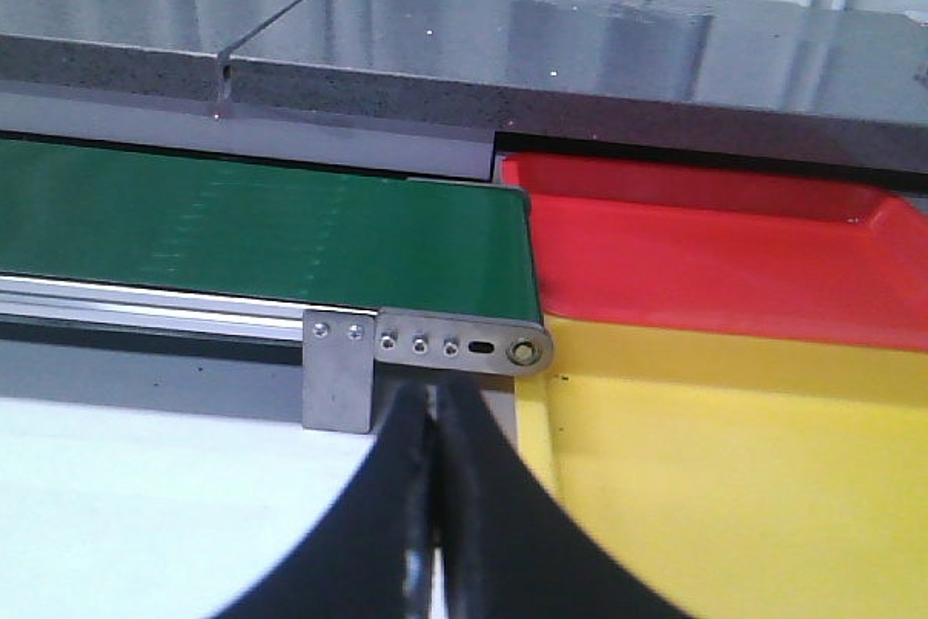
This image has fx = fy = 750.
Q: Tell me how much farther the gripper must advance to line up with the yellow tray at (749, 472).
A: 20.2 cm
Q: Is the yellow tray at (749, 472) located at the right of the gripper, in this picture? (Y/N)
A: Y
